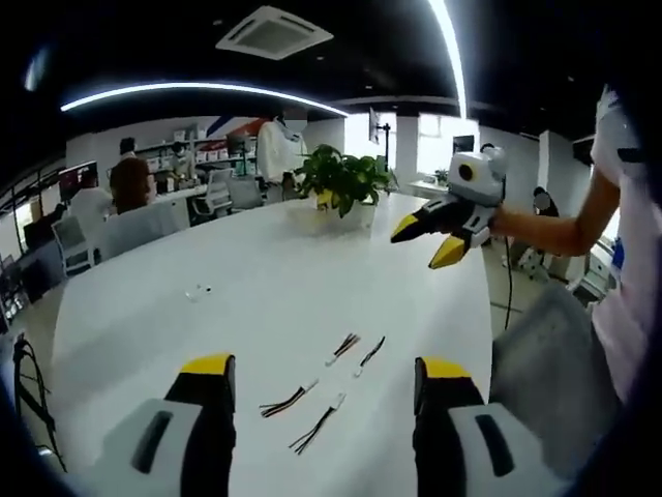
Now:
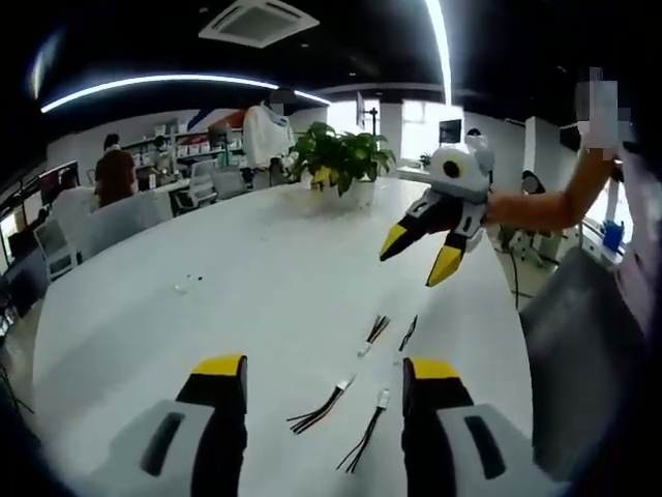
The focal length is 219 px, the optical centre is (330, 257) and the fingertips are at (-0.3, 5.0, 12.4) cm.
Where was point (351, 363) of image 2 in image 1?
[318, 370]
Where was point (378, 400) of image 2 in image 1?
[332, 401]
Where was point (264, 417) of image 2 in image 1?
[250, 412]
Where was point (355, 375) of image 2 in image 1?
[318, 380]
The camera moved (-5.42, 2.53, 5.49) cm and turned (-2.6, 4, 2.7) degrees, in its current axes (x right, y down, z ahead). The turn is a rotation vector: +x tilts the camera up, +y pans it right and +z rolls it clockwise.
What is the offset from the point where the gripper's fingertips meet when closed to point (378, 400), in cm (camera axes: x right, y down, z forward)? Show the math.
In image 1: (332, 401)
Lens distortion: too large to triangulate
Depth by eye ≈ 18.7 cm
Right of the camera ≈ 4.9 cm
Down from the camera ≈ 14.7 cm
From the fingertips = (right, down, depth) − fingertips = (4.9, 14.7, 18.7) − (-0.3, 5.0, 12.4) = (5.2, 9.7, 6.3) cm
Between the fingers? no
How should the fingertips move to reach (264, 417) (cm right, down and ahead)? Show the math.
In image 1: (250, 412)
Lens distortion: too large to triangulate
Depth by eye ≈ 16.5 cm
Right of the camera ≈ -6.5 cm
Down from the camera ≈ 15.7 cm
From the fingertips = (right, down, depth) − fingertips = (-6.5, 15.7, 16.5) − (-0.3, 5.0, 12.4) = (-6.2, 10.7, 4.1) cm
Between the fingers? no
